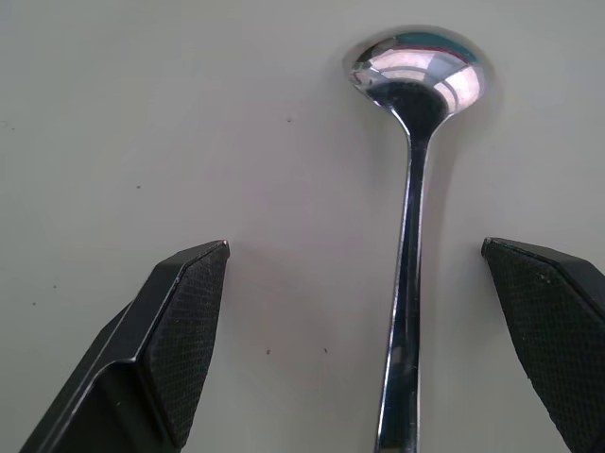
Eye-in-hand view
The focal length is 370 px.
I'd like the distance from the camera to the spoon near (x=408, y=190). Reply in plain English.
About 100 millimeters from the camera.
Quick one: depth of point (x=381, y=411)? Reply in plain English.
That's 84 millimeters.
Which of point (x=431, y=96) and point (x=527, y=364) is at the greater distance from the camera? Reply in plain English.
My answer is point (x=431, y=96).
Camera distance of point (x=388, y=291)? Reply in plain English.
It's roughly 103 millimeters from the lens.
